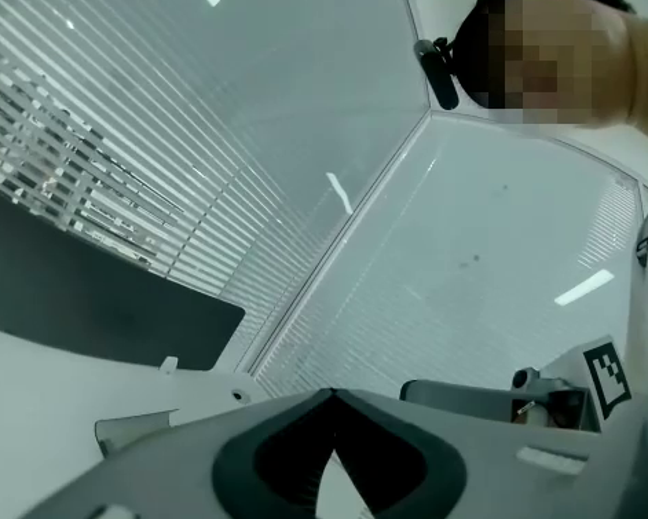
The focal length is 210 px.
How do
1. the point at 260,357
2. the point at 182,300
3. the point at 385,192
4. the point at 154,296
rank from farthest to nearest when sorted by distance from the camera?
the point at 385,192 > the point at 260,357 > the point at 182,300 > the point at 154,296

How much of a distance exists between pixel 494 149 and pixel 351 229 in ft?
2.48

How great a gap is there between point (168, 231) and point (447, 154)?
1.07 m

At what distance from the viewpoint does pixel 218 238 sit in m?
0.50

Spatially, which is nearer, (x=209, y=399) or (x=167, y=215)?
(x=167, y=215)

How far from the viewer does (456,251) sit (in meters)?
0.63

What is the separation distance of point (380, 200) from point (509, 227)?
0.51 metres

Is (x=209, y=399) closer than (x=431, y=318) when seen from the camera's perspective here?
Yes

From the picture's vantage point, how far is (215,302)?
19.61 inches

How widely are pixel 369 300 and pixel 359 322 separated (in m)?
0.08

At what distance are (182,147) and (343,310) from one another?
2.133ft

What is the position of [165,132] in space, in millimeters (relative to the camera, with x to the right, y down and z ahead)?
(-301, -252, 324)

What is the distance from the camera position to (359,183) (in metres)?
0.82

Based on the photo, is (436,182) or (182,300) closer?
(182,300)

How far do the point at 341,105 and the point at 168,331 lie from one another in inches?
31.72

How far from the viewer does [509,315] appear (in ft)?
1.53

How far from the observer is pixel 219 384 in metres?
0.54

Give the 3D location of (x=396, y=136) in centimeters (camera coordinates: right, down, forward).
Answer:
(32.6, -57.4, 87.9)

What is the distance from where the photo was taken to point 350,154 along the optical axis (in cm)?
71.8

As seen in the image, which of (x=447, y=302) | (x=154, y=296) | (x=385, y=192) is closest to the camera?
(x=154, y=296)

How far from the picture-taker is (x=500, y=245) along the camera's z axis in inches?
22.28

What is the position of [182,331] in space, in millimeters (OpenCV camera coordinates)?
(-361, 170, 450)

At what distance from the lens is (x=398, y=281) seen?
0.68 meters
